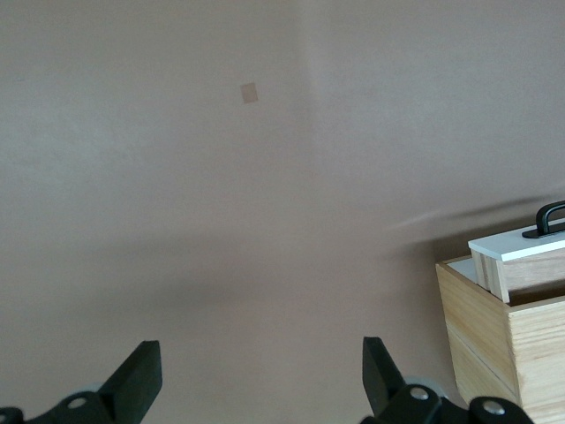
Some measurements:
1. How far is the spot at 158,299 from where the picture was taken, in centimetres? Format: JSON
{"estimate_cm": 60.6}
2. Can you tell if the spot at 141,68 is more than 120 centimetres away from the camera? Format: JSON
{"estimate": false}
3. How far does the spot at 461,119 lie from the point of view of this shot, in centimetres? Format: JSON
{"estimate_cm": 55.2}
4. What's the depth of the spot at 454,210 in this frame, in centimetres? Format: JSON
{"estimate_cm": 57.6}
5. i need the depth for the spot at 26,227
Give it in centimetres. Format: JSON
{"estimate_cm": 58.9}
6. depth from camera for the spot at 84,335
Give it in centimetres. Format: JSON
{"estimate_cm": 61.8}
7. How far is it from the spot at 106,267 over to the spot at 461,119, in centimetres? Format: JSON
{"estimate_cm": 65.1}
